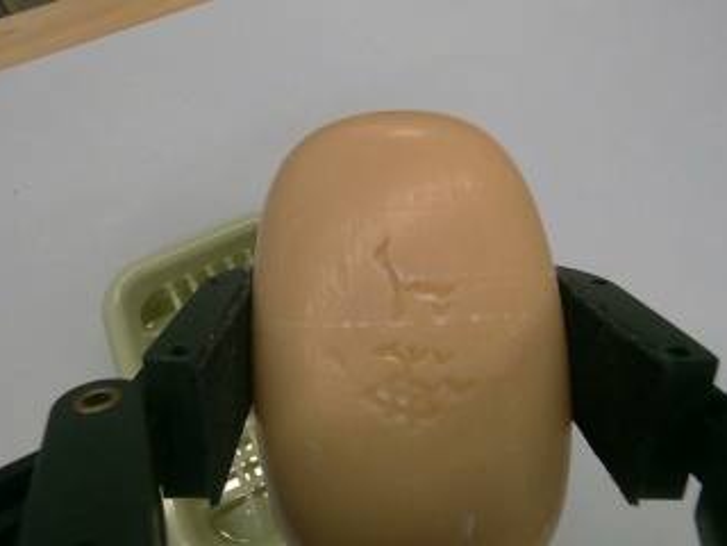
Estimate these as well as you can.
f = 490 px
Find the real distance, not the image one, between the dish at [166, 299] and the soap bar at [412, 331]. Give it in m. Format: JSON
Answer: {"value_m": 0.151}
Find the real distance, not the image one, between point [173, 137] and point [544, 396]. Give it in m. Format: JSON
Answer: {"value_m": 0.237}
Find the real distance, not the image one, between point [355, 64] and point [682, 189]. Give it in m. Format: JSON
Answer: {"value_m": 0.183}
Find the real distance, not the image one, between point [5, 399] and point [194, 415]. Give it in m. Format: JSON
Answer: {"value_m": 0.183}
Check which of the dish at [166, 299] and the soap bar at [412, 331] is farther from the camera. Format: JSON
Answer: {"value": "dish"}
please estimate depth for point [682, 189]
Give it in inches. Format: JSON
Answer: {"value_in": 9.8}
